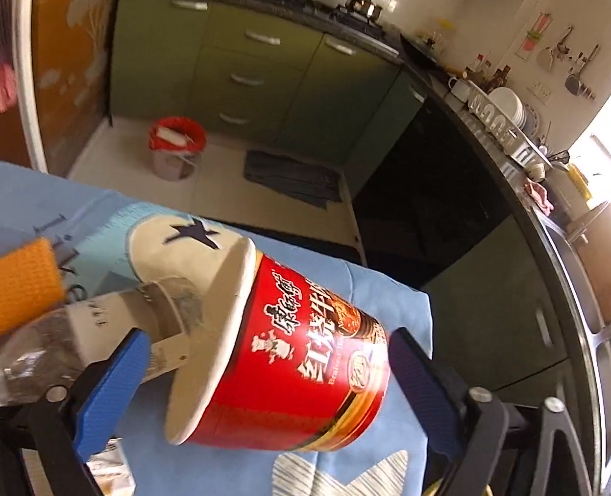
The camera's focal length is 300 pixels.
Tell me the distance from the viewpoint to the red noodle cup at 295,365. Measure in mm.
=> 129 millimeters.
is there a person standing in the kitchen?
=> No, nobody is visible in the kitchen.
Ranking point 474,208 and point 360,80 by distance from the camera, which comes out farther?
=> Point 360,80.
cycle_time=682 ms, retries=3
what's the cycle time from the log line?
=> 682 ms
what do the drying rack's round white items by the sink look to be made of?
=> They look like ceramic.
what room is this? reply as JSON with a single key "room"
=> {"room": "kitchen"}
